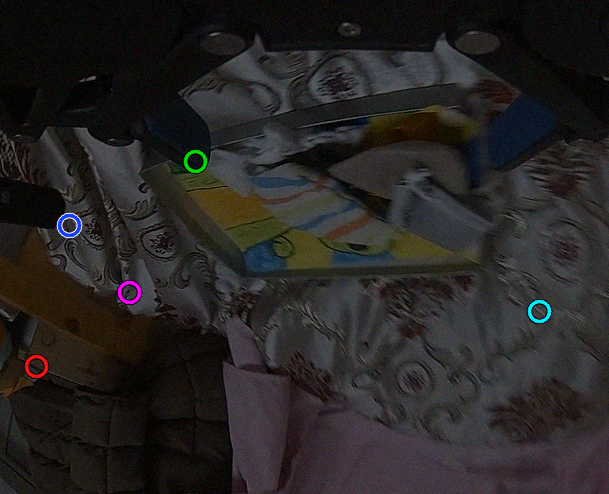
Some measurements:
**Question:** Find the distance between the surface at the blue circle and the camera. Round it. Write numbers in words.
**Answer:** twenty-one inches

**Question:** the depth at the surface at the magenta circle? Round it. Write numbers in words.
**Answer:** twenty-five inches

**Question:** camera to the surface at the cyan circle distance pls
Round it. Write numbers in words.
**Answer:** eighteen inches

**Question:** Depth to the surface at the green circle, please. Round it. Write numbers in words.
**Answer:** five inches

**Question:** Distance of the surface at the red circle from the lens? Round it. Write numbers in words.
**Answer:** twenty-five inches

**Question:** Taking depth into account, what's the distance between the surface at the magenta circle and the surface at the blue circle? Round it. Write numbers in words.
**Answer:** six inches

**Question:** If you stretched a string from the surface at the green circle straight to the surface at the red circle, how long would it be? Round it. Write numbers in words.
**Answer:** twenty-eight inches

